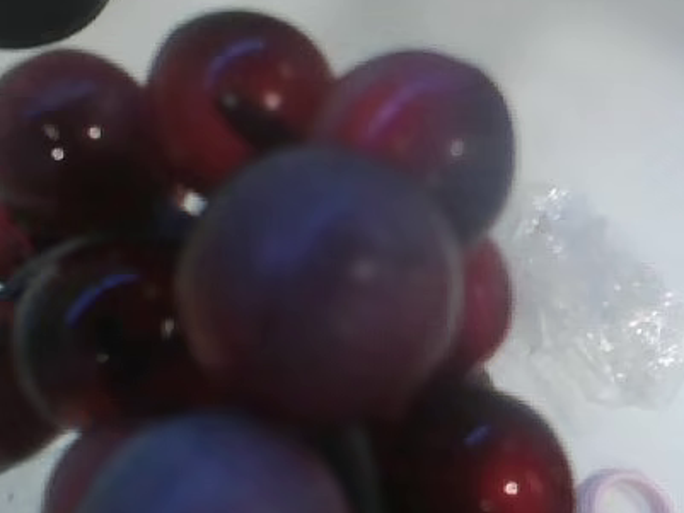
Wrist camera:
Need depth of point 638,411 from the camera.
Around 31.4 cm.
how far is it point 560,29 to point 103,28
Around 19.1 cm.
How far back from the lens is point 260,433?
Around 7.2 cm.
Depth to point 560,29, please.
Around 36.8 cm.
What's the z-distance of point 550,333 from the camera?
Around 31.5 cm.
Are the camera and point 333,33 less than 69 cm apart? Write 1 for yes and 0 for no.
1
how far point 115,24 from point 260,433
Around 27.5 cm.
